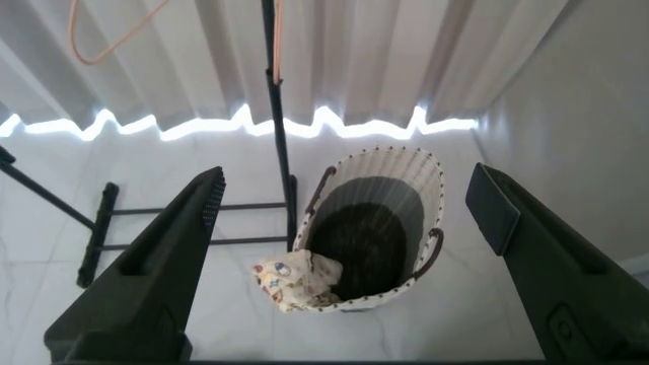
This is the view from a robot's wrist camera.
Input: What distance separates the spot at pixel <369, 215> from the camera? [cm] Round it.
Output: It's roughly 118 centimetres from the lens.
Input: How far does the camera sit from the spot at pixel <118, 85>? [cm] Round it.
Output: Depth: 118 centimetres.
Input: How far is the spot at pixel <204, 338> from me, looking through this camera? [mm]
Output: It's roughly 1054 millimetres from the lens.
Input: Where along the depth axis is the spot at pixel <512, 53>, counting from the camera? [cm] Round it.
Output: The depth is 120 centimetres.
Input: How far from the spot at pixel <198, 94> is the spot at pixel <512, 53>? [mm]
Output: Roughly 1182 millimetres.
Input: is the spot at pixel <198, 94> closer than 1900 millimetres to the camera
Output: Yes
